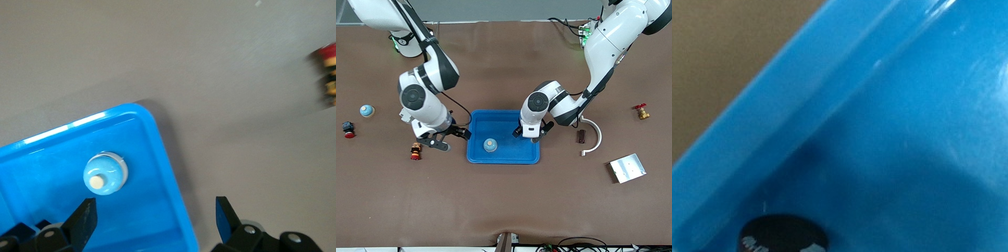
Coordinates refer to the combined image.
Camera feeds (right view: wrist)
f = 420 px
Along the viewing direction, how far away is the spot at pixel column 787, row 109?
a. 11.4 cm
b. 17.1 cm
a. 11.4 cm
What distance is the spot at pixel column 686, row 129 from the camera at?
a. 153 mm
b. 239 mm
a. 153 mm
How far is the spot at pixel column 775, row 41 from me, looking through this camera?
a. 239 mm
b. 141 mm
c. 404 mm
b. 141 mm
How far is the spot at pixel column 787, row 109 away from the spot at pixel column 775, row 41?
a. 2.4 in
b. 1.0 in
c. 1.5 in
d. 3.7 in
c. 1.5 in
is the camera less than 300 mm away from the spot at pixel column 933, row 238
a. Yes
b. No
a. Yes
